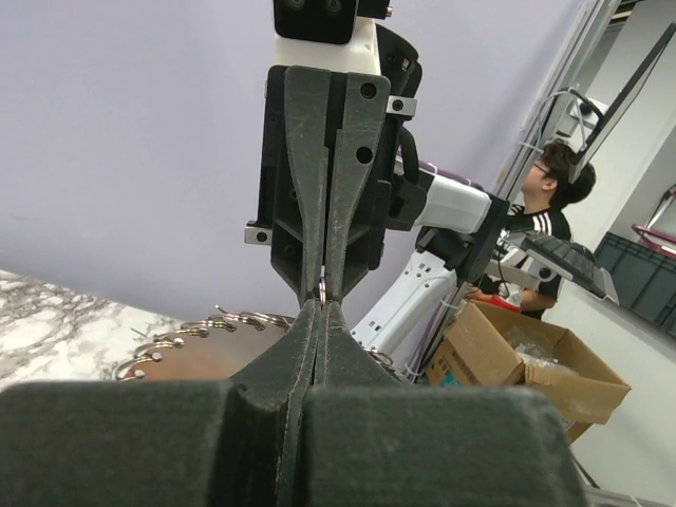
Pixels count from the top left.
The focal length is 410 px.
How much is the distance from the surface at (327, 170) to the surface at (648, 62)?
A. 61.7 cm
B. 24.5 cm
C. 15.4 cm
D. 38.9 cm
=> A
How far is the surface at (327, 170) from where the picture was taken?
A. 12.6 cm
B. 19.2 cm
=> B
Need depth of the surface at (300, 325) from the camera.
A. 6.6 cm
B. 2.2 cm
C. 3.8 cm
D. 11.6 cm
=> D
Estimate how far from the lens the surface at (648, 62) is.
A. 56.8 cm
B. 109.0 cm
=> A
